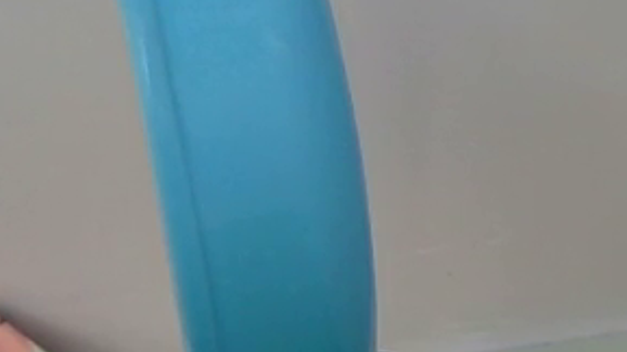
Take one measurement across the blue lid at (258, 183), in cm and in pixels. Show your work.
Real span: about 1.9 cm
Edges: (162, 202), (358, 164)
Span in pixels = sqrt((358 - 162)^2 + (202 - 164)^2) = 200 px
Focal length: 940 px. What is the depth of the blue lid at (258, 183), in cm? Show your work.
Depth = focal length * real span / span in pixels = 940 * 1.9 / 200 = 8.9 cm
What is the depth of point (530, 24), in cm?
47.3
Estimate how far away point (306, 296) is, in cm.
8.9
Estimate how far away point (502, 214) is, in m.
0.562
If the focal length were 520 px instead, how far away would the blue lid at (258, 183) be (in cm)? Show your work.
Depth = focal length * real span / span in pixels = 520 * 1.9 / 200 = 4.9 cm
